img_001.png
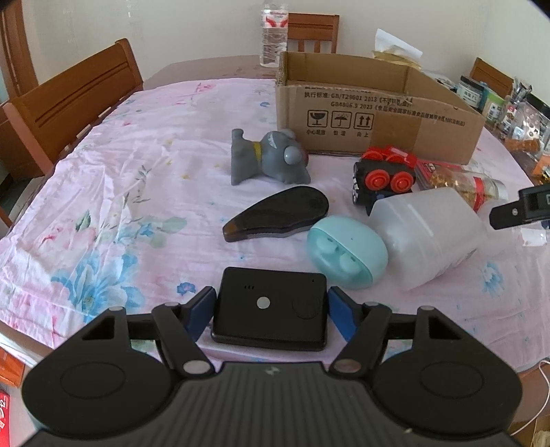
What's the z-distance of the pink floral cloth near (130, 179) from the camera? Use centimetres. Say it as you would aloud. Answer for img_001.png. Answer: twenty-three centimetres
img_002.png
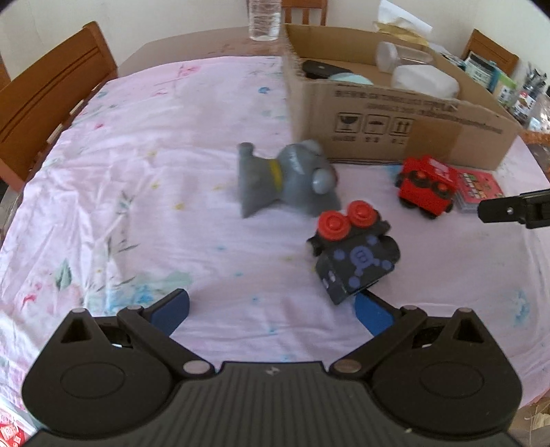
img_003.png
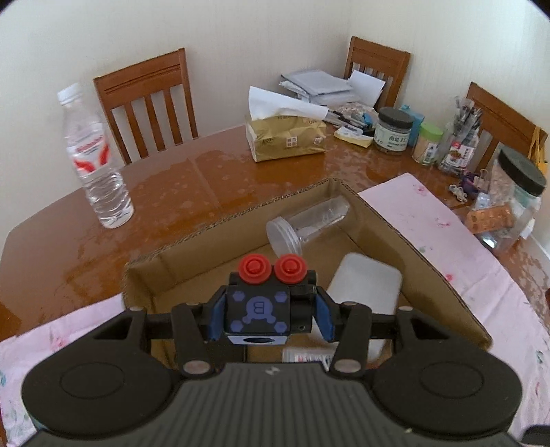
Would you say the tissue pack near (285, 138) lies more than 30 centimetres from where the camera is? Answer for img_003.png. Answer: yes
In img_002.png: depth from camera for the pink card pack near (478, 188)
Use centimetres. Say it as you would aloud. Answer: nineteen centimetres
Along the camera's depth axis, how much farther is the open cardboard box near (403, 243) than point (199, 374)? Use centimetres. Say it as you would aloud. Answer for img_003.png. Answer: sixteen centimetres
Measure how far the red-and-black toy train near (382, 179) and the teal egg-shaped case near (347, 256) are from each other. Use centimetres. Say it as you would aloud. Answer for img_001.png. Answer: seven centimetres
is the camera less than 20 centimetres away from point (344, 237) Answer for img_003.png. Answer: no
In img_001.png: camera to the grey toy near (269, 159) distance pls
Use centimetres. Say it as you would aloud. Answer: twenty-one centimetres
